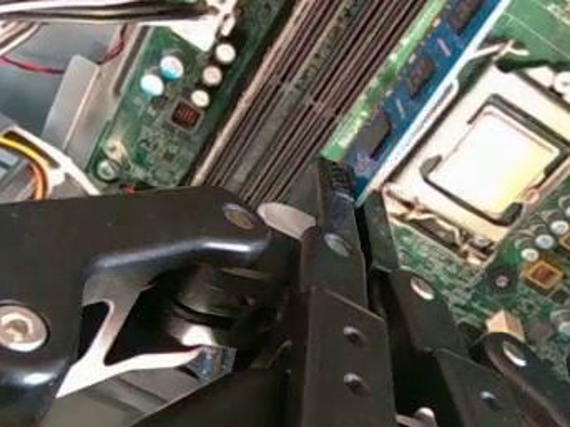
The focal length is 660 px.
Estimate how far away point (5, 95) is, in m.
0.247
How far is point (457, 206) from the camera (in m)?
0.232
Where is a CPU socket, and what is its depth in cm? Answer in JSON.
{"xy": [511, 140], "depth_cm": 21.6}
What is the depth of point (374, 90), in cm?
21.6
